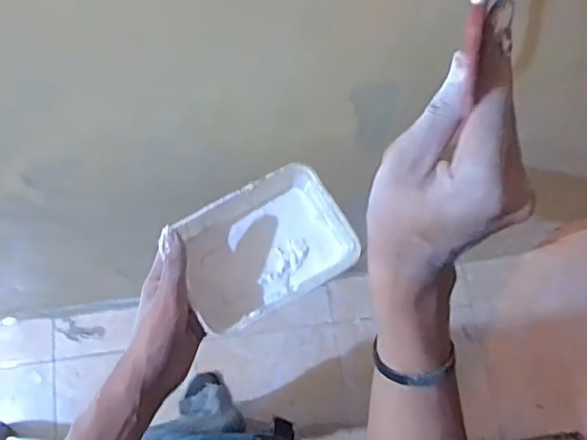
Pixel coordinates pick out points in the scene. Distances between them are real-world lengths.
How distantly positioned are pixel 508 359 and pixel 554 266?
31.4 cm

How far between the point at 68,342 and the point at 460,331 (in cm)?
119.6

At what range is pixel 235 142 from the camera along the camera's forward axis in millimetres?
603

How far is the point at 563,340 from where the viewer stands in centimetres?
167.8

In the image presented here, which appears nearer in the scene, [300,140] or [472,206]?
[472,206]

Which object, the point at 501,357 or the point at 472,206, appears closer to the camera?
the point at 472,206

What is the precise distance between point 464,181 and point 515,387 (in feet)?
4.958

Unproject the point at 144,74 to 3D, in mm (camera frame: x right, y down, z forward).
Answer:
(-140, -137, 523)

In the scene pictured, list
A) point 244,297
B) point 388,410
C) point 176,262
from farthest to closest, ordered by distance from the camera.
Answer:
1. point 244,297
2. point 176,262
3. point 388,410

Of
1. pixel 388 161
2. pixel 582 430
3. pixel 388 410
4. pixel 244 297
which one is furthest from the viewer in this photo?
pixel 582 430

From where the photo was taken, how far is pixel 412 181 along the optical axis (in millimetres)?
316

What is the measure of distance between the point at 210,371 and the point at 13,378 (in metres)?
0.658

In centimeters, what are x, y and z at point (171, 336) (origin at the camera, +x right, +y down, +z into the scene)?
(-11.0, 10.5, 51.0)

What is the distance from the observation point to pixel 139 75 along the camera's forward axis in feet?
1.722

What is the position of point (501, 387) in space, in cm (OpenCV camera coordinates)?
(57.6, 46.5, 161.1)

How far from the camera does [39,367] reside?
1.747m

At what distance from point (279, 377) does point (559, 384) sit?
790 mm

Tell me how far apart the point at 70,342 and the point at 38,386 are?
0.556 ft

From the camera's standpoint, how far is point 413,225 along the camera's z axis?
0.320 metres

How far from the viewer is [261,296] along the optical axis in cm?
57.6

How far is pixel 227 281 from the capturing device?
1.893ft

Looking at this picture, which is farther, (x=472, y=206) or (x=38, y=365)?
(x=38, y=365)

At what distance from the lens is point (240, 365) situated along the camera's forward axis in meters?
1.647
